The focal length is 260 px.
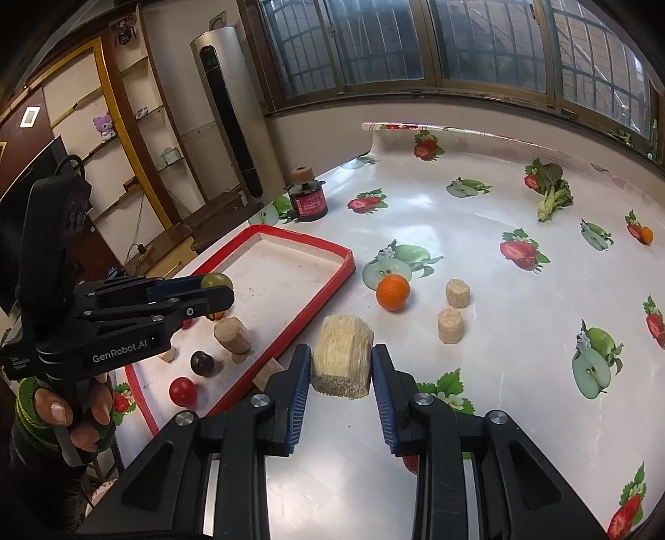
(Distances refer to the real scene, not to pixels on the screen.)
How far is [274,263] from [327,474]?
0.280 metres

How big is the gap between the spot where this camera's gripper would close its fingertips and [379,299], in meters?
0.132

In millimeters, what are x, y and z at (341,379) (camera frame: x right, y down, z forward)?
(1, 41, 107)

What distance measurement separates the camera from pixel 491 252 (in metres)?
0.288

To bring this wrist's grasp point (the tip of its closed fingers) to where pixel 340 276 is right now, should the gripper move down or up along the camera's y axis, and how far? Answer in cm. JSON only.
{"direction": "up", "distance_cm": 4.6}

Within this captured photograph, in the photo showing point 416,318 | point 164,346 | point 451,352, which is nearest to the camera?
point 164,346

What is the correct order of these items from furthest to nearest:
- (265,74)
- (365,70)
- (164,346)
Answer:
(265,74)
(365,70)
(164,346)

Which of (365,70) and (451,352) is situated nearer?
(451,352)

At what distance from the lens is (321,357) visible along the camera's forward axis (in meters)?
0.111

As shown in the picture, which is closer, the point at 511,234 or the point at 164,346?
the point at 164,346

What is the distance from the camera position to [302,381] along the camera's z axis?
9.3 cm

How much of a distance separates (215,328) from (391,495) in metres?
0.234

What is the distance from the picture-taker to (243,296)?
0.322m

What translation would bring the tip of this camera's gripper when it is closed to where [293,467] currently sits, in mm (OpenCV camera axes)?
(-39, 112, 39)

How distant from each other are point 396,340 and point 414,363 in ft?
0.099

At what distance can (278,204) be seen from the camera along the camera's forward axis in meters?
0.455

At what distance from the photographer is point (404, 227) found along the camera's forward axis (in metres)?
0.360

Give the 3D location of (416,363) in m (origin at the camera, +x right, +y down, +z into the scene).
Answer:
(0.070, 0.070, 0.216)

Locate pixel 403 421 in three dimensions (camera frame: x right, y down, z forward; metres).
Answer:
(0.020, 0.042, 0.070)

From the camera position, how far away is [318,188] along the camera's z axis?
400mm

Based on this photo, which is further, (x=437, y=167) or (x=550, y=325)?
(x=437, y=167)

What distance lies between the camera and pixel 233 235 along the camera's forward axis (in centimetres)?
41.2

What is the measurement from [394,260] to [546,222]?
11.02 inches

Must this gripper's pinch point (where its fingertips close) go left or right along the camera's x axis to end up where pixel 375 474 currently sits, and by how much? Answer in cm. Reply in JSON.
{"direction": "right", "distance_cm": 2.7}

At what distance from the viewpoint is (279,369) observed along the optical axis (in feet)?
0.687

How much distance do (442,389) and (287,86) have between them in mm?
2347

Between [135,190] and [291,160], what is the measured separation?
135.4cm
